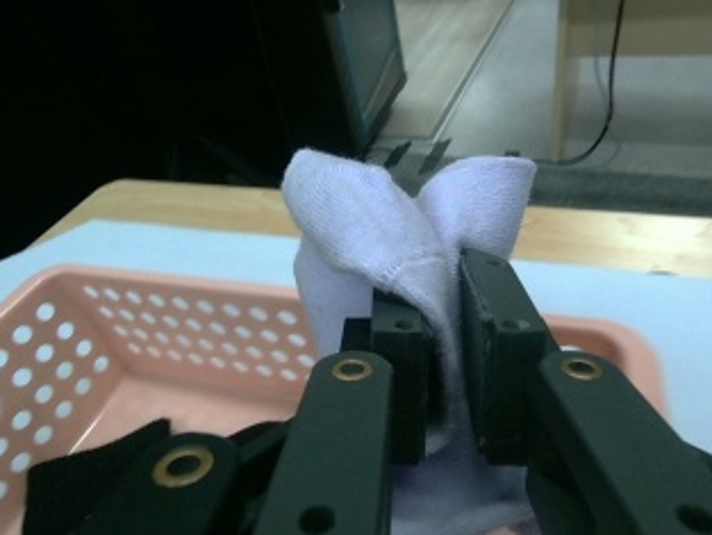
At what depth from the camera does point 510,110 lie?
1.807 m

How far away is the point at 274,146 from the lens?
1.477 meters

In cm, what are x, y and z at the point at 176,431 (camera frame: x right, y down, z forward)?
(-9.6, 8.9, 27.6)

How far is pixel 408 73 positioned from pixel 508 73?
459 millimetres

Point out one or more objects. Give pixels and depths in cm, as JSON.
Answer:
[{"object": "sock", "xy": [374, 240], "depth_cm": 9.6}, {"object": "basket", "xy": [55, 338], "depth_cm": 27.2}]

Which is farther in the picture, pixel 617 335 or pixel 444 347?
pixel 617 335

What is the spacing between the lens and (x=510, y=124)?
5.700 feet

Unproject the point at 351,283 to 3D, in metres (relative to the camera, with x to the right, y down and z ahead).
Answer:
(-0.001, 0.003, 0.103)

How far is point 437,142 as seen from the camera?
1.754 m

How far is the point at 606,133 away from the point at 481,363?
69.98 inches

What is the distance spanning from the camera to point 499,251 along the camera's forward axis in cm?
12.1

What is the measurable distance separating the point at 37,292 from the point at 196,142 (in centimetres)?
130.8

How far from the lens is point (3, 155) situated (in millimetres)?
1113

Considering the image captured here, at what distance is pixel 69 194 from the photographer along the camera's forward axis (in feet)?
4.107

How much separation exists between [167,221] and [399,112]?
1.663 m

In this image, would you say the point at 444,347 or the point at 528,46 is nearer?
the point at 444,347

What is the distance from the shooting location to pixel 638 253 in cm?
31.8

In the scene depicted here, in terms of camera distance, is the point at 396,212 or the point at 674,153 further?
the point at 674,153
